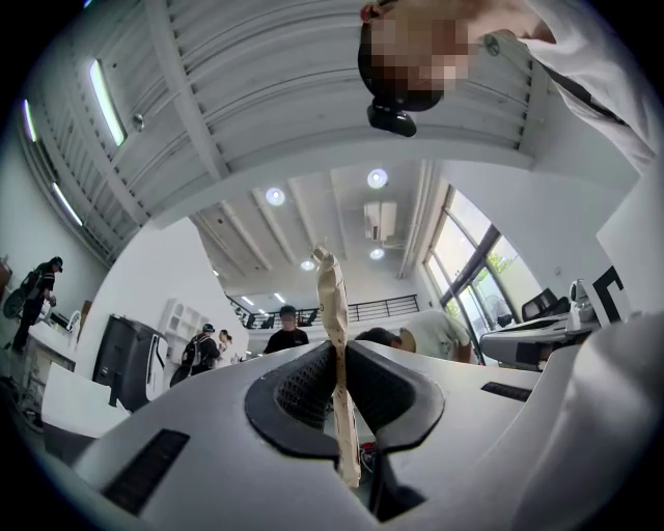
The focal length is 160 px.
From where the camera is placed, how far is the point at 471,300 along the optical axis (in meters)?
3.224

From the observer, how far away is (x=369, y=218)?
4.846m

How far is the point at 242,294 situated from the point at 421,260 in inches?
320.34

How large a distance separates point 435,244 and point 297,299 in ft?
20.115

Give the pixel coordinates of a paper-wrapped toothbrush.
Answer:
[333,310]

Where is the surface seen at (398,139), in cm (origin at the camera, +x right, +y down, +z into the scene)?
(53.4, -106.0, 106.2)

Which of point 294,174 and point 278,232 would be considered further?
point 278,232

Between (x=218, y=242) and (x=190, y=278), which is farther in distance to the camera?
(x=218, y=242)

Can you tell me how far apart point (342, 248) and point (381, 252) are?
5.903ft

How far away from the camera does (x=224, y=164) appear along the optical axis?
126.7 centimetres

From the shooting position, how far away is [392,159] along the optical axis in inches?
46.62

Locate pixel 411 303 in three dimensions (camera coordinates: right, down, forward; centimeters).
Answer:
(311.8, 158.3, 600.2)

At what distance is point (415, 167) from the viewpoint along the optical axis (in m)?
3.934

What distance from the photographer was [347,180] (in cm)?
444.6

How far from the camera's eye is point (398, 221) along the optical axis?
5.464m

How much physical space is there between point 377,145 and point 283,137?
855 millimetres

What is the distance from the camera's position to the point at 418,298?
5.888 metres

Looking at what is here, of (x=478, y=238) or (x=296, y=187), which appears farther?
(x=296, y=187)
